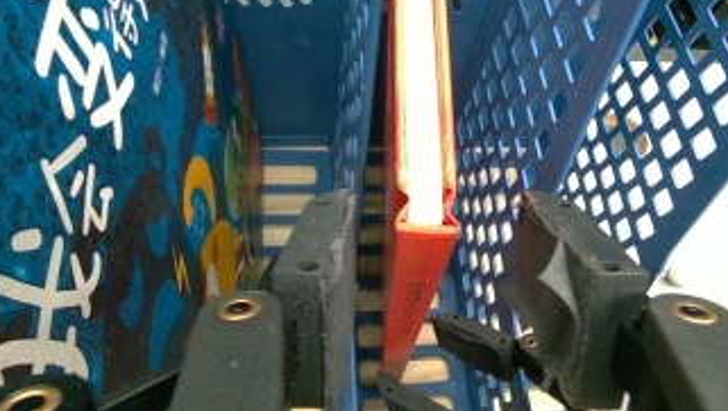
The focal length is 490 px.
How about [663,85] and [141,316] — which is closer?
[141,316]

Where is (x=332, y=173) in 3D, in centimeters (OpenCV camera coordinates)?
(-2.2, -2.3, 36.1)

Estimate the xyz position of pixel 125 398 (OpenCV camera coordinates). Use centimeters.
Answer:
(-3.0, 2.4, 6.3)

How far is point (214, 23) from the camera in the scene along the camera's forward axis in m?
0.221

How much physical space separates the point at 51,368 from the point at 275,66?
240mm

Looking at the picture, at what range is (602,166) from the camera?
30.1 cm

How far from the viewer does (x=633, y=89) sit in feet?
0.884

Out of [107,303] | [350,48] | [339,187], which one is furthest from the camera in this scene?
[339,187]

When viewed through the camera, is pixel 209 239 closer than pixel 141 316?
No

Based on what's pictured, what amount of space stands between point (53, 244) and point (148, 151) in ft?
0.169

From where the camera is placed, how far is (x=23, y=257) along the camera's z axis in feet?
0.269

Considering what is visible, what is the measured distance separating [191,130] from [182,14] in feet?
0.129

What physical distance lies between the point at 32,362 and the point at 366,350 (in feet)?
0.815

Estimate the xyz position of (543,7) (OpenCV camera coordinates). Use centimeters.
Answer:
(7.8, -8.6, 20.9)

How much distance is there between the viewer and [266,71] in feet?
0.994

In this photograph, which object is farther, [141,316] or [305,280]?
[141,316]

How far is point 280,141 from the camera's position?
37.3cm

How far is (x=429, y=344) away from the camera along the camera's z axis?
1.060ft

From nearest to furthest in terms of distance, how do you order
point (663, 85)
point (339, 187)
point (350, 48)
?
point (350, 48)
point (663, 85)
point (339, 187)

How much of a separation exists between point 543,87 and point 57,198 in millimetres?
187

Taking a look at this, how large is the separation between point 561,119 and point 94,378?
0.179 m

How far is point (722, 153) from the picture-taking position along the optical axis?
0.689ft

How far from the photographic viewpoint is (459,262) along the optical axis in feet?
1.083
